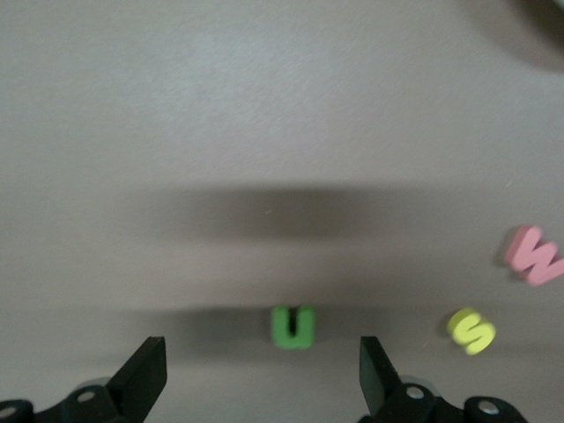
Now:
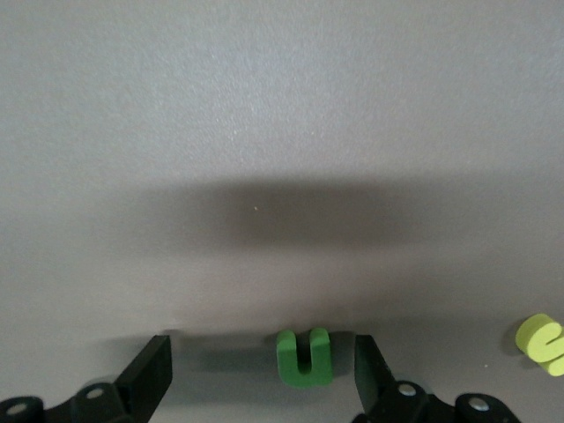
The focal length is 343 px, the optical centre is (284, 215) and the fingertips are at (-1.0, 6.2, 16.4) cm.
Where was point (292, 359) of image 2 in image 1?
[284, 327]
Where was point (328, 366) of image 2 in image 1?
[312, 333]
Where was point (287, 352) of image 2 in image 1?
[281, 321]
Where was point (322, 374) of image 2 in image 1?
[307, 339]
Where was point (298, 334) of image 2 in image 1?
[290, 308]
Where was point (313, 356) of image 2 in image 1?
[300, 325]
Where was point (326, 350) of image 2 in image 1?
[312, 321]
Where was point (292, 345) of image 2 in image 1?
[284, 317]
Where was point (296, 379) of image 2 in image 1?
[286, 342]
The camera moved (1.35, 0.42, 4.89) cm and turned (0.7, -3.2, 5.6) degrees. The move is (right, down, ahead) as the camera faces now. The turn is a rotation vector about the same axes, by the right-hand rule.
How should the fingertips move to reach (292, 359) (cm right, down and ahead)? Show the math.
Match in image 1: (284, 327)
Lens distortion: small
Without the rotation = (284, 327) rotated by (-0.7, 3.2, -5.6) degrees = (314, 330)
Shift in y = 330 − 359 = -29 px
Pixels from centre = 330 − 215 = 115 px
Depth = (focal length × move down − pixels from centre × move ahead) ÷ shift = (343 × 0.42 − 115 × 4.89) ÷ (-29) = (144.06 − 562.35) ÷ (-29) = -418.29 ÷ (-29) = 14.4 cm
Right of the camera = (x − centre x) × depth ÷ focal length = (292 − 284) × 14.4 ÷ 343 = 0.3 cm
Down from the camera = (y − centre y) × depth ÷ focal length = (359 − 215) × 14.4 ÷ 343 = 6.0 cm
From the fingertips = (right, down, depth) − fingertips = (0.3, 6.0, 14.4) − (-1.0, 6.2, 16.4) = (1.3, -0.2, -2.0) cm
If I closed now, would that point be between the fingertips? yes
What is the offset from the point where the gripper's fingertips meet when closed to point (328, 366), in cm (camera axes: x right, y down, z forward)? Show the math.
Match in image 1: (312, 333)
Lens distortion: small
Without the rotation = (312, 333) rotated by (-0.7, 3.2, -5.6) degrees = (343, 334)
Shift in y = 334 − 366 = -32 px
Pixels from centre = 334 − 215 = 119 px
Depth = (focal length × move down − pixels from centre × move ahead) ÷ shift = (343 × 0.42 − 119 × 4.89) ÷ (-32) = (144.06 − 581.91) ÷ (-32) = -437.85 ÷ (-32) = 13.7 cm
Right of the camera = (x − centre x) × depth ÷ focal length = (328 − 284) × 13.7 ÷ 343 = 1.8 cm
Down from the camera = (y − centre y) × depth ÷ focal length = (366 − 215) × 13.7 ÷ 343 = 6.0 cm
From the fingertips = (right, down, depth) − fingertips = (1.8, 6.0, 13.7) − (-1.0, 6.2, 16.4) = (2.8, -0.2, -2.7) cm
If I closed now, would that point be between the fingertips? maybe
